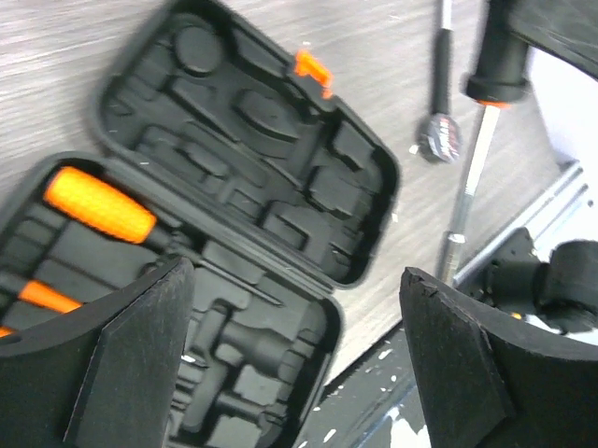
1. I'm about to grab the big orange handle at 88,200. How wide is it? Report lengths in centimetres.
about 2.8cm
2. Do you think the big orange handle at 88,200 or the orange latch at 308,67 is closer to the camera?
the big orange handle
